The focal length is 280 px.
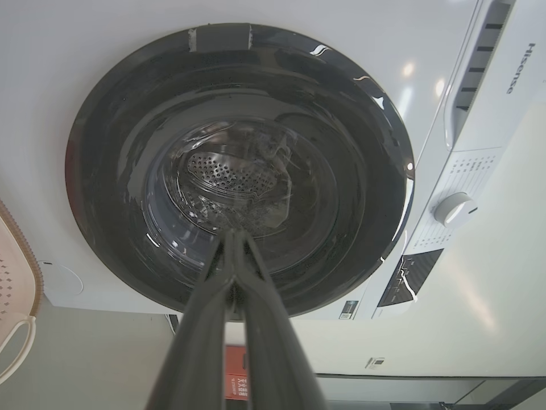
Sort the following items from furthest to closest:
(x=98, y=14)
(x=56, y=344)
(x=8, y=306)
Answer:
(x=56, y=344) > (x=8, y=306) > (x=98, y=14)

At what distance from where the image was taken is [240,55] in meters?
0.276

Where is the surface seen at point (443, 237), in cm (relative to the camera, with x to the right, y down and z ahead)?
(28.3, 5.4, 50.8)

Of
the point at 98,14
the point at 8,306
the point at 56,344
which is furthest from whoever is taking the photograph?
the point at 56,344

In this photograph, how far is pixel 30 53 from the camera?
0.959ft

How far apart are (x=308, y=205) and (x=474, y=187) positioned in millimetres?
242

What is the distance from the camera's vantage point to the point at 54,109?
33.4 cm

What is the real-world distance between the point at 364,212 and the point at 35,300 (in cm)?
54.1

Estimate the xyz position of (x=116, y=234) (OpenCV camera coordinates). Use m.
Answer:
(-0.260, 0.051, 0.437)

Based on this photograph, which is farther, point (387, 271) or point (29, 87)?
point (387, 271)

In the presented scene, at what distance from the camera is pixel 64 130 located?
13.85 inches

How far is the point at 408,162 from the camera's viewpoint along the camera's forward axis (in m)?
0.361

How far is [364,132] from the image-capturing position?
1.124ft

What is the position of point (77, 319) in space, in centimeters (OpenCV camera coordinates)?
(-51.6, 30.4, 67.6)

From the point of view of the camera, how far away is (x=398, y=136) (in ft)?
1.118

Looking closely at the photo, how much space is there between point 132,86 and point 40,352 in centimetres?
68.6

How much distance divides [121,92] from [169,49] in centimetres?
7.9

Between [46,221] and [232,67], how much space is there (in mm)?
448

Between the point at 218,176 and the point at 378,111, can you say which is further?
the point at 218,176

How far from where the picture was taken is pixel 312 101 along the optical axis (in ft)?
1.057

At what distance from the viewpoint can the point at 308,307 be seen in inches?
20.67

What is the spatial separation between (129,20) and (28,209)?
1.281 ft
